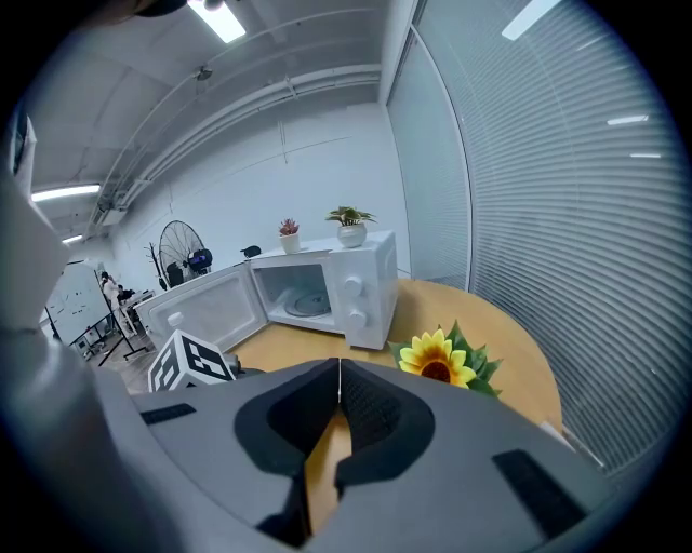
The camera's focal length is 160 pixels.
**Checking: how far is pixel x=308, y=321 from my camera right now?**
482 millimetres

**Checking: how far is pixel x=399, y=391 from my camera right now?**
64 millimetres

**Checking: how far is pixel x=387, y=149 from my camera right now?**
1672 millimetres

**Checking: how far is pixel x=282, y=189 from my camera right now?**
1943 millimetres

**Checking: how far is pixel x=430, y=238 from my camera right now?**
1301 millimetres

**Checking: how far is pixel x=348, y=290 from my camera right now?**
318 millimetres

